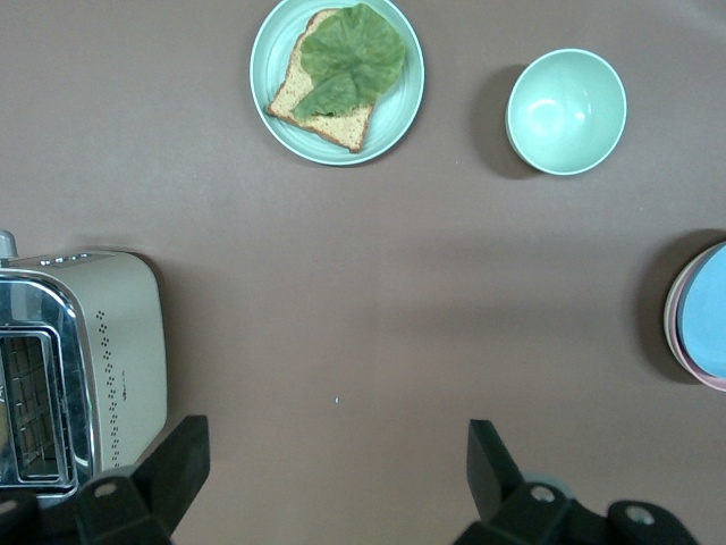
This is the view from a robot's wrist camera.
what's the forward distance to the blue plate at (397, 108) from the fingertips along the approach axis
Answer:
0.381 meters
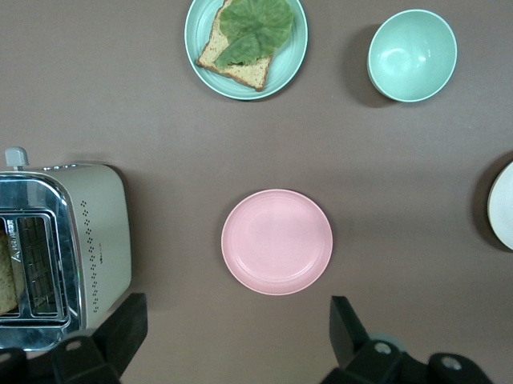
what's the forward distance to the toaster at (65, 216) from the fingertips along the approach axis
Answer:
0.233 meters
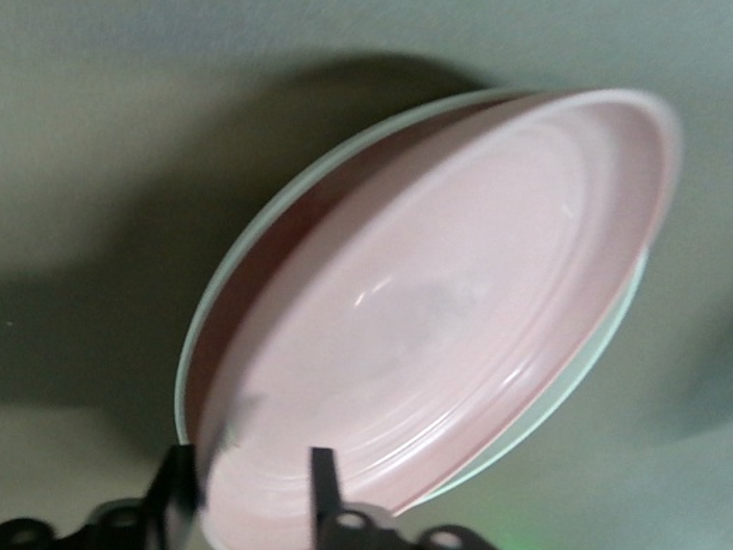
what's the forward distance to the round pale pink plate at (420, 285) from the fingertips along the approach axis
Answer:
0.028 meters
